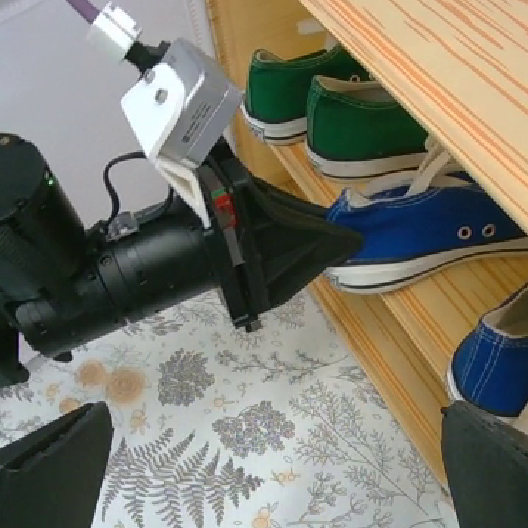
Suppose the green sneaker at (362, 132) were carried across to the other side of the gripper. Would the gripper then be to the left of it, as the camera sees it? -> no
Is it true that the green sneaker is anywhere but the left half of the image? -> yes
